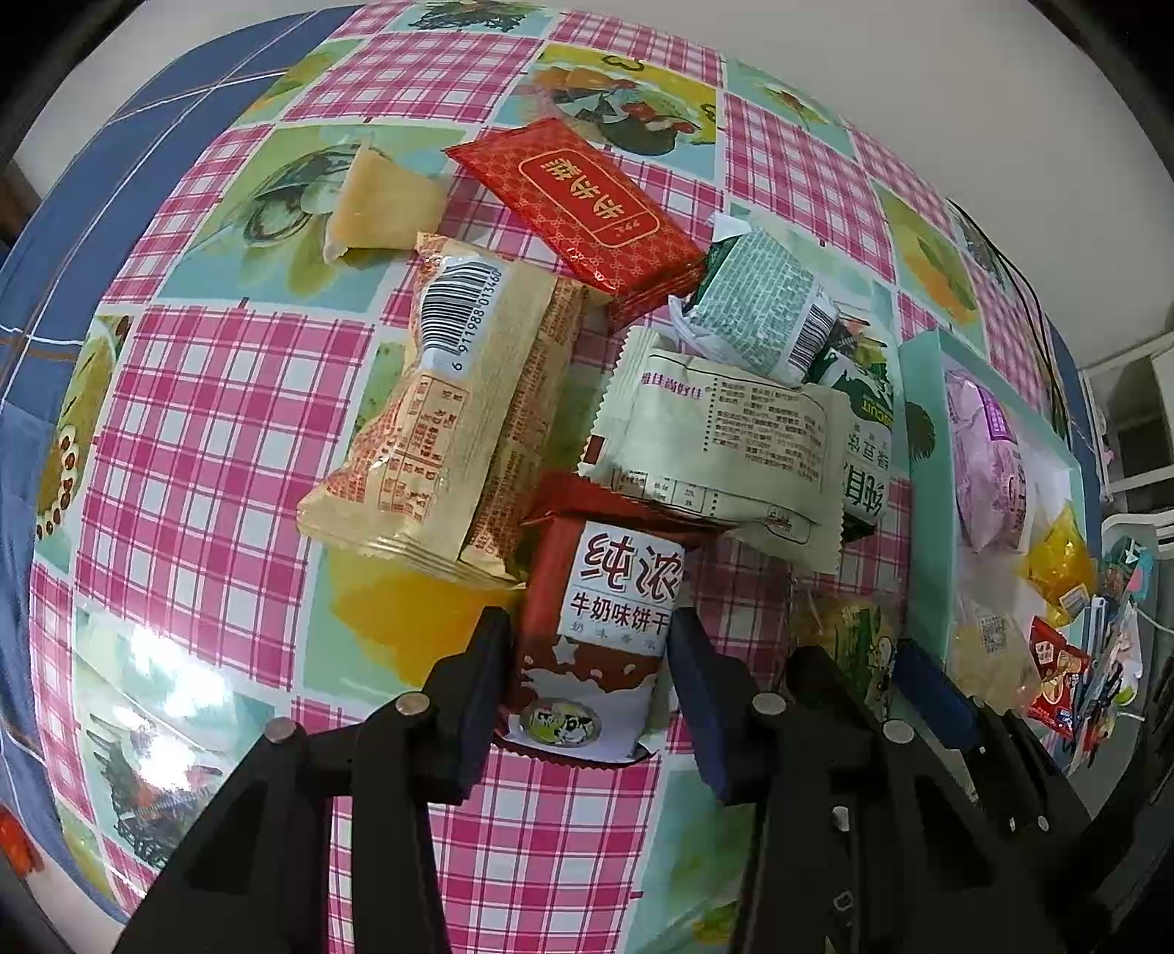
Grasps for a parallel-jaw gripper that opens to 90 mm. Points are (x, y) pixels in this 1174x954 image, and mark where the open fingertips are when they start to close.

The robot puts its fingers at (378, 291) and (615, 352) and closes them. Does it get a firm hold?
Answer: Yes

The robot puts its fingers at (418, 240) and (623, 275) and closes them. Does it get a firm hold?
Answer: No

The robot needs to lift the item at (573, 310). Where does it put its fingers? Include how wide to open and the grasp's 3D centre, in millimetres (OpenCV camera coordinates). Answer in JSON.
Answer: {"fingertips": [[367, 379], [586, 443]], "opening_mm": 71, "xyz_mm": [-33, -28, 128]}

